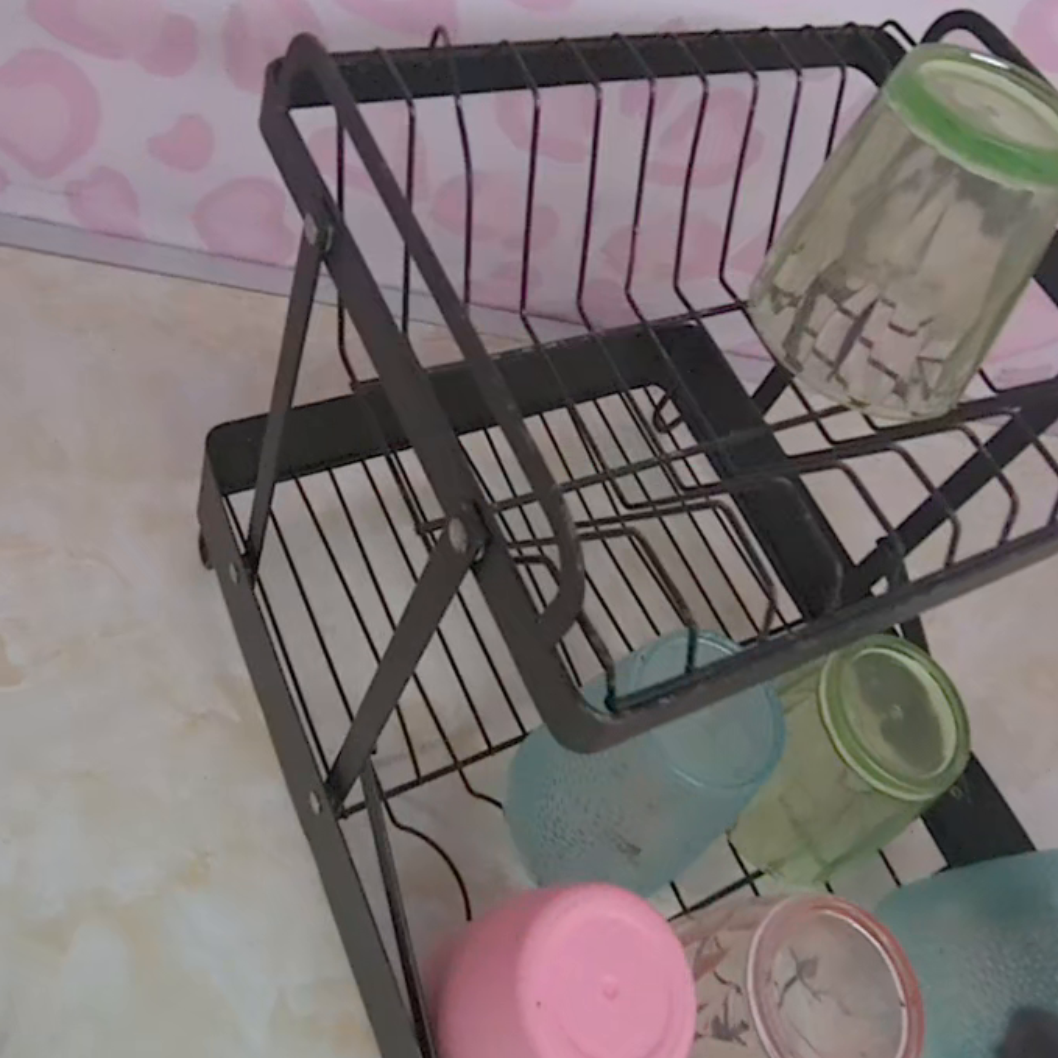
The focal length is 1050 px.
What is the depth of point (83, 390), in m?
0.522
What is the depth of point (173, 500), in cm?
50.4
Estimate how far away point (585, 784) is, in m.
0.381
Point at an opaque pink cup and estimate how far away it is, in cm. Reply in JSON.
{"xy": [566, 990], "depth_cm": 30.8}
